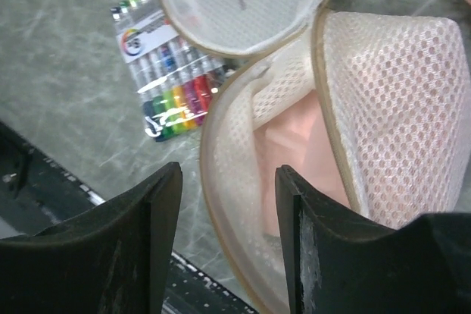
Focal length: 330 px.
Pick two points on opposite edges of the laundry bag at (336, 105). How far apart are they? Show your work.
Physical span ~ 14.7 cm
Edge pixels: (202, 136), (468, 76)
Span in pixels = sqrt((468 - 202)**2 + (136 - 76)**2) = 273 px
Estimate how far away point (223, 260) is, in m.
0.329
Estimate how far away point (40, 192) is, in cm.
41.2
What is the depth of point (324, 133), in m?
0.201
